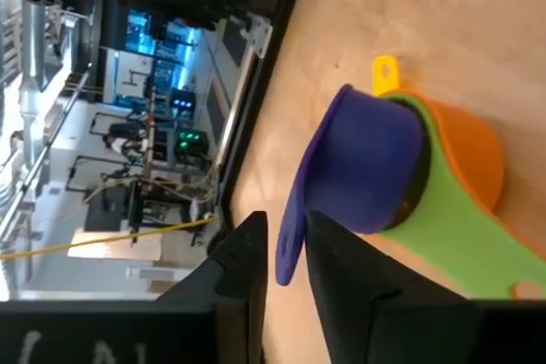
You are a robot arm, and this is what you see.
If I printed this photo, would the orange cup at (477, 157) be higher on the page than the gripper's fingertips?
Yes.

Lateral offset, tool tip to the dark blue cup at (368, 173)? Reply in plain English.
For the dark blue cup at (368, 173): 3.9 cm to the right.

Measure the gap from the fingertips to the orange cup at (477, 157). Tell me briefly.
It's 11.7 cm.

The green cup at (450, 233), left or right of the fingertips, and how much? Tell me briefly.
About 7.5 cm to the right, I think.

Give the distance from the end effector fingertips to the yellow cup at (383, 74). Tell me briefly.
The gap is 20.9 cm.

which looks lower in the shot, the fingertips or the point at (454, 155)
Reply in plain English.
The fingertips are lower in the shot.

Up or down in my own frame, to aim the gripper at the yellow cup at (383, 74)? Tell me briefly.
Move up.

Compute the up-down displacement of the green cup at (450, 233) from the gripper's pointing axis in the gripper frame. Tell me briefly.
2.3 cm down.

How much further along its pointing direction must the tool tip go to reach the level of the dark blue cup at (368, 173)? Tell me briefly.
4.8 cm.

